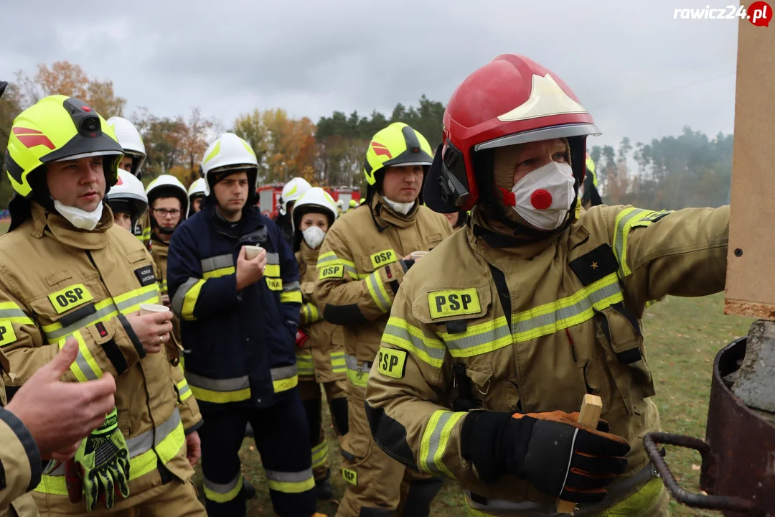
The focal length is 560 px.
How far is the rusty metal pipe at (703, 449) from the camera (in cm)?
102.4
